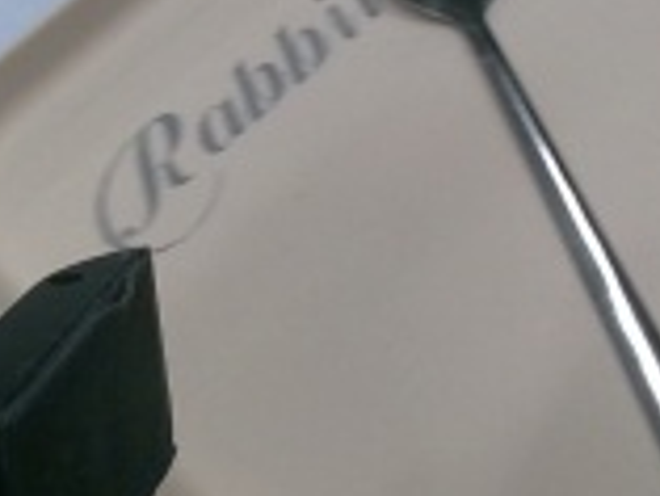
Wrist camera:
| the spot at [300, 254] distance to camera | 0.19 meters |
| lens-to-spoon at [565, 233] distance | 0.18 meters |
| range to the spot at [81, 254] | 0.21 meters |
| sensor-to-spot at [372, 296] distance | 0.18 meters |
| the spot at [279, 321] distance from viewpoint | 0.19 meters |
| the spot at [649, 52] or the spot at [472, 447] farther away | The spot at [649, 52] |
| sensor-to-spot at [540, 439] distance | 0.16 meters |
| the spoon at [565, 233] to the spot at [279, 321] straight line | 0.06 meters |
